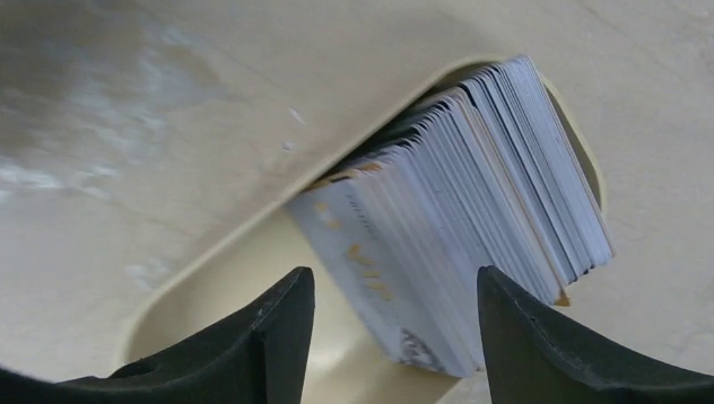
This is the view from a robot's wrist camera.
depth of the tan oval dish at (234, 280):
7.9 inches
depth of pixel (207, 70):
7.5 inches
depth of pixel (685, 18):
9.6 inches
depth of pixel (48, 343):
7.4 inches
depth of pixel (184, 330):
7.8 inches
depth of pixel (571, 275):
6.8 inches
